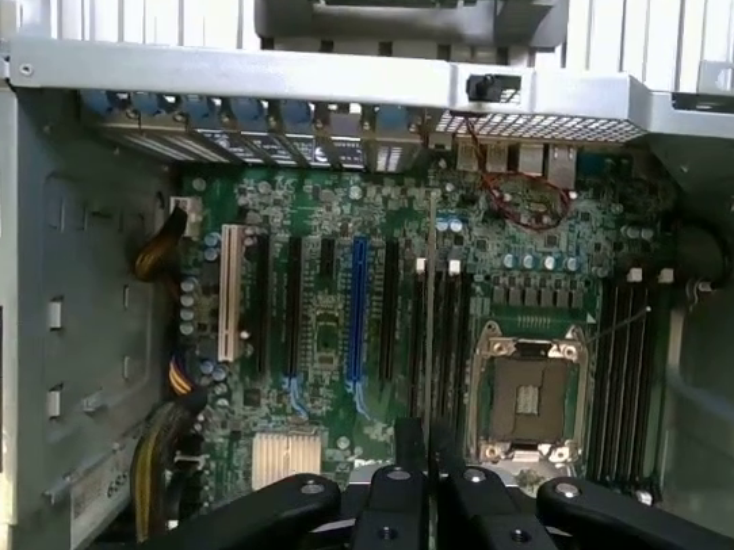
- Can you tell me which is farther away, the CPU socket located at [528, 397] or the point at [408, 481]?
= CPU socket located at [528, 397]
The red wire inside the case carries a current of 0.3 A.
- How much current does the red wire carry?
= 0.3 A
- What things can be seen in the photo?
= Motherboard, expansion slots, memory slots, CPU socket, heatsink, cables, metal case, black gripper
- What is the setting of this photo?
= Inside an open computer case
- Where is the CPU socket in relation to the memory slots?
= The CPU socket is between two groups of memory slots.
